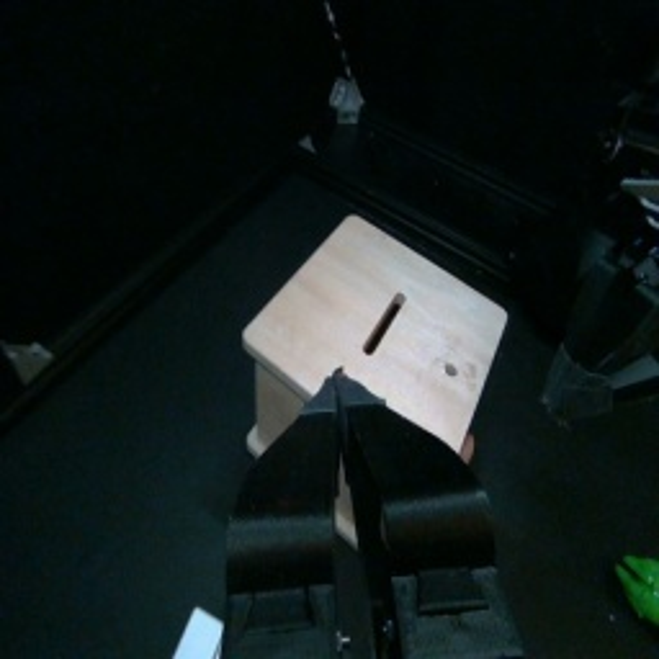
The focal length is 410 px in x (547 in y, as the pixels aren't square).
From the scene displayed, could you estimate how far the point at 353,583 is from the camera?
31.6 cm

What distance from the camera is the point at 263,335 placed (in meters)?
0.288

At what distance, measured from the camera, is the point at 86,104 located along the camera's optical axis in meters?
0.346

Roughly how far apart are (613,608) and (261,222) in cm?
48.5

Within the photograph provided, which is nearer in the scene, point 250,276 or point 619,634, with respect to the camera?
point 619,634

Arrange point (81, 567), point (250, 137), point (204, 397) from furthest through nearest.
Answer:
point (250, 137) > point (204, 397) > point (81, 567)

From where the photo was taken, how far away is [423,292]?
1.102 ft

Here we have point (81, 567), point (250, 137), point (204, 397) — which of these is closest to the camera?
point (81, 567)

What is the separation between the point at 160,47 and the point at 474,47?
1.644ft

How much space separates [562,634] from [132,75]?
0.520 m

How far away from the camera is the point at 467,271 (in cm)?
55.8

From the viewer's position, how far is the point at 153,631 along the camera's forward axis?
28.1 centimetres

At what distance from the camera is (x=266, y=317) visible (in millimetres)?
298

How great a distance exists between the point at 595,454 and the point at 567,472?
43 millimetres

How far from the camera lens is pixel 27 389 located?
0.352m

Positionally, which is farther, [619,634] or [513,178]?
[513,178]

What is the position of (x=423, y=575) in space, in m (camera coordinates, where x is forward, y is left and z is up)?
(0.071, -0.016, -0.032)

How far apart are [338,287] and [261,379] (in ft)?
0.270

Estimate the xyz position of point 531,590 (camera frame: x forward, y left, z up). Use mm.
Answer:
(331, -167, -160)

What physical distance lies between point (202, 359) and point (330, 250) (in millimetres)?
163

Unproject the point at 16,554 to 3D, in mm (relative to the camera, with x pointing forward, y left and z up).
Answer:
(296, 232, -124)

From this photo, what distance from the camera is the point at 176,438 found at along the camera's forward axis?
1.186 feet

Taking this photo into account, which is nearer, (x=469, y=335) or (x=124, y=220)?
(x=469, y=335)
